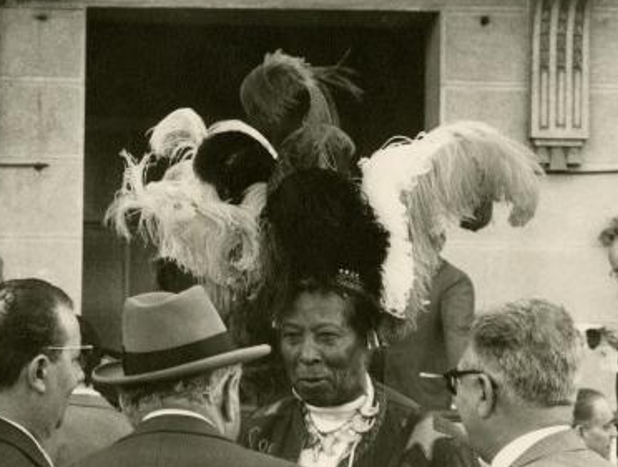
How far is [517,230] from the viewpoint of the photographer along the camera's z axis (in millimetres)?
8221

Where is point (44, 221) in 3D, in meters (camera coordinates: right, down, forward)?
(-1.35, -0.06, 8.19)

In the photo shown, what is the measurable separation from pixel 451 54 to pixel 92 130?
87.6 inches

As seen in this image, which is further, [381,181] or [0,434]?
[381,181]

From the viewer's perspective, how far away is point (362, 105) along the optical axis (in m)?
8.98

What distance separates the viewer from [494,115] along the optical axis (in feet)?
27.5

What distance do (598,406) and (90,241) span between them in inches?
147

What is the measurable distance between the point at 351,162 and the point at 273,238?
350 millimetres

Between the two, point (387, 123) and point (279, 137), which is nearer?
point (279, 137)

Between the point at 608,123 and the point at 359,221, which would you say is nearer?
the point at 359,221

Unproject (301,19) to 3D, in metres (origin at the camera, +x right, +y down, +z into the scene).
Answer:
(-0.04, -1.13, 8.52)

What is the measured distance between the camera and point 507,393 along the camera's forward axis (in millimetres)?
3600

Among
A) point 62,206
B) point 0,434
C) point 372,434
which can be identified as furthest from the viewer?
point 62,206

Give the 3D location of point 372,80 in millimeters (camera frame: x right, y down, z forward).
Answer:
(358, -856, 9040)

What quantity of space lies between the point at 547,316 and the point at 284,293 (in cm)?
103

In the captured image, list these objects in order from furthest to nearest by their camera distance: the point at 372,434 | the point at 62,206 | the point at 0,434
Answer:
the point at 62,206 → the point at 372,434 → the point at 0,434

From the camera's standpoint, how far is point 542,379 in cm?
358

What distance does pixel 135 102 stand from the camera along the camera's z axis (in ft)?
30.2

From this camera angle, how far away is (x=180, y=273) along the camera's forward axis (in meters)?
4.80

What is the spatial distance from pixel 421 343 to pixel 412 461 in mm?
1983

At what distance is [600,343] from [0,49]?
333 cm

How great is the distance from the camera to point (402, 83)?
8.94 meters

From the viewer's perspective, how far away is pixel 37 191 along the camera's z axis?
8.20 meters
